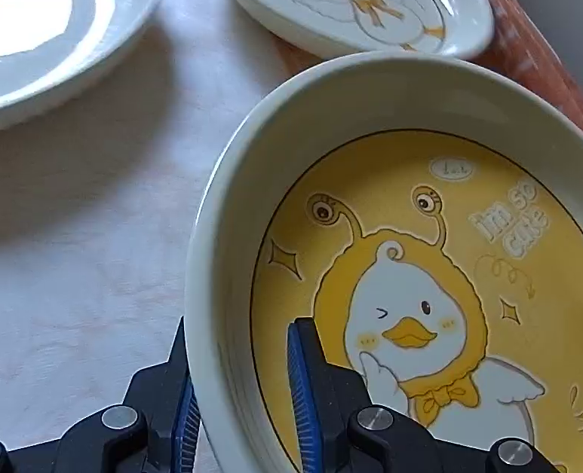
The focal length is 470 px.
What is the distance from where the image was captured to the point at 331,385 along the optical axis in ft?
0.300

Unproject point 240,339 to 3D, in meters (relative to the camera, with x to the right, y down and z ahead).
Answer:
(-0.013, 0.027, 0.118)

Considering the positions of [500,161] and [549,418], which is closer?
[549,418]

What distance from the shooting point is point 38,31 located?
186 mm

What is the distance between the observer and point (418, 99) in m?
0.162

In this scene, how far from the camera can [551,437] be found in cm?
13.4

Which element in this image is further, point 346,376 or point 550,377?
point 550,377

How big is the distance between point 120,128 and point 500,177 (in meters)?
0.157

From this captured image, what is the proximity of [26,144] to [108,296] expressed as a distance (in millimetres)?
74

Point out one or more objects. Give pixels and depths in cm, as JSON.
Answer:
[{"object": "orange cloth", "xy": [513, 1], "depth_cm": 23.9}]

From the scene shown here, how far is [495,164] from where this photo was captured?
7.06 inches

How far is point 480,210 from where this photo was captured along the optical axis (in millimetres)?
168

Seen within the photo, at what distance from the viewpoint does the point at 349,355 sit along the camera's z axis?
0.133 metres

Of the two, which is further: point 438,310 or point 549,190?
point 549,190

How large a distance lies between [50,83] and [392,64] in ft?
0.409

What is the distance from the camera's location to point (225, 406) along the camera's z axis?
0.289 ft

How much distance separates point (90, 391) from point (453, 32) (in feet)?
0.881

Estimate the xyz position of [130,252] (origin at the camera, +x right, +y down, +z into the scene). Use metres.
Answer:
(-0.057, 0.006, 0.157)
